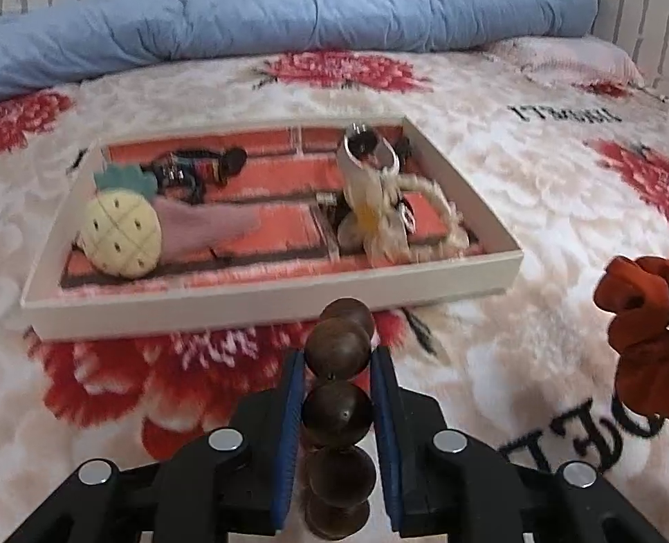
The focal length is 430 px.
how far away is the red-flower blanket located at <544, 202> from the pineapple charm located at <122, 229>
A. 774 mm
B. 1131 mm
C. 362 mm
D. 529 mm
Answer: C
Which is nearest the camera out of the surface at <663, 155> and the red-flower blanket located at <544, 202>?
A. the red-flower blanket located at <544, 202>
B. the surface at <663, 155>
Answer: A
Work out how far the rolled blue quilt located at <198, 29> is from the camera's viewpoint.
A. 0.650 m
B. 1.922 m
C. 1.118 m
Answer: A
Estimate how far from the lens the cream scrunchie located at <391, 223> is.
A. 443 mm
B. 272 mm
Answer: B
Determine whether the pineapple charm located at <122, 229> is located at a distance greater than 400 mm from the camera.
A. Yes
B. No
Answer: B
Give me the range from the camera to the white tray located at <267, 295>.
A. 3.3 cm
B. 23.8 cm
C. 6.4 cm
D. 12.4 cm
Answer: B
